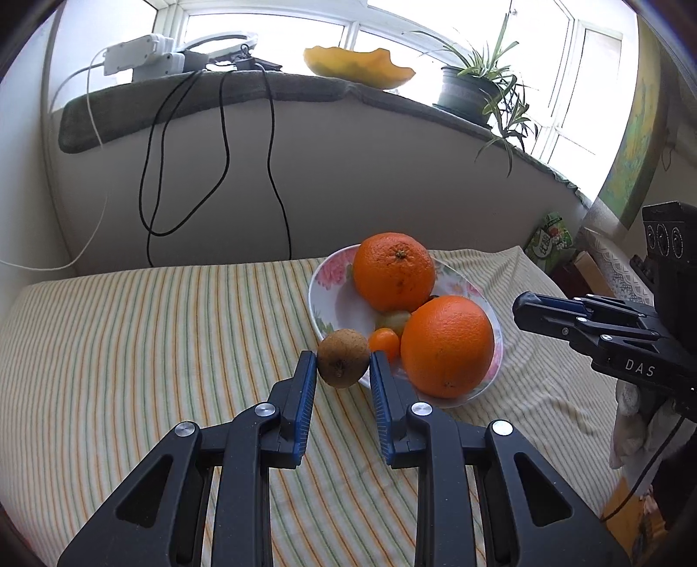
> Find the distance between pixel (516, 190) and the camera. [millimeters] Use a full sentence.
Relative to the camera, pixel (516, 190) sits at a depth of 545 mm.
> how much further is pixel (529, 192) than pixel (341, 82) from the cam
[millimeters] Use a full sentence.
Pixel (529, 192) is farther from the camera than pixel (341, 82) by 283 mm.
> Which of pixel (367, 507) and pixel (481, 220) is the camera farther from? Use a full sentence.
In this photo, of pixel (367, 507) and pixel (481, 220), the more distant one is pixel (481, 220).
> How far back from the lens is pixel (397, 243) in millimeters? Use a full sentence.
Along the camera's viewing axis, pixel (397, 243) is 215 mm out.
